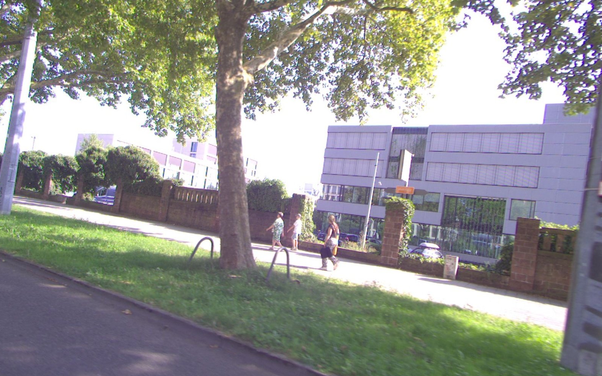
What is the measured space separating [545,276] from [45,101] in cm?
3006

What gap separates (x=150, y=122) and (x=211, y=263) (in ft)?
56.3

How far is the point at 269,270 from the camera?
815cm

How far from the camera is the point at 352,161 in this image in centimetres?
5453

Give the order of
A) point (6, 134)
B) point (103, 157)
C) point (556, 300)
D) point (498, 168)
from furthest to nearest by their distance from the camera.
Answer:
point (498, 168) > point (103, 157) > point (6, 134) > point (556, 300)

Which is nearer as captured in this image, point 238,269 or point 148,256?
point 238,269

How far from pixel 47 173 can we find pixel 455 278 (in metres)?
31.0

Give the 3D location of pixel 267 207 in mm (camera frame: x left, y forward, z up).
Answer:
(1701, 18892, -979)

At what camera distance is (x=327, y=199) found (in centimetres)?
5572

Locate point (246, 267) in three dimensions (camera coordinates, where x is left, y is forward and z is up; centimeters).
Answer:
(115, 775, -160)

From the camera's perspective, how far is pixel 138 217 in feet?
77.3

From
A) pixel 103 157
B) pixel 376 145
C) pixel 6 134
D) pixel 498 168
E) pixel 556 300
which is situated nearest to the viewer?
pixel 556 300

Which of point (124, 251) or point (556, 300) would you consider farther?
point (556, 300)

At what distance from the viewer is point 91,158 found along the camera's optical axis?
1065 inches

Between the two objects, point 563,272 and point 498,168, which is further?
point 498,168

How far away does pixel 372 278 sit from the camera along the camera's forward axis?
11.0 m

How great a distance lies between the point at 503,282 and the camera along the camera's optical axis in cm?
1294

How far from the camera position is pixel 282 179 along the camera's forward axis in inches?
759

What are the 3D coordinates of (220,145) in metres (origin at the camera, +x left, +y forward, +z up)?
(1.75, 8.20, 0.88)

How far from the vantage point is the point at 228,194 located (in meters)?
7.98

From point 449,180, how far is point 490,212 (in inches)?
236

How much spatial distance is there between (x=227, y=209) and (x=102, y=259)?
8.27ft

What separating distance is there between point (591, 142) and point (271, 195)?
14.6 meters
